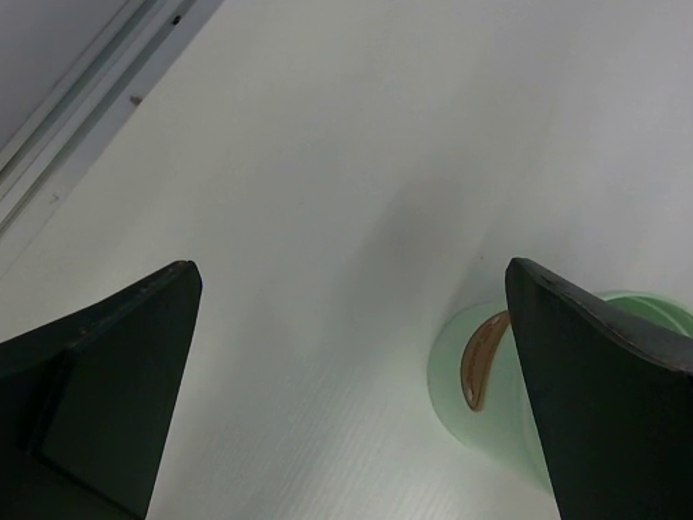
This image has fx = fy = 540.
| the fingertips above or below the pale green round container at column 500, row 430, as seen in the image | above |
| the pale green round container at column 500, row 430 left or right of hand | right |
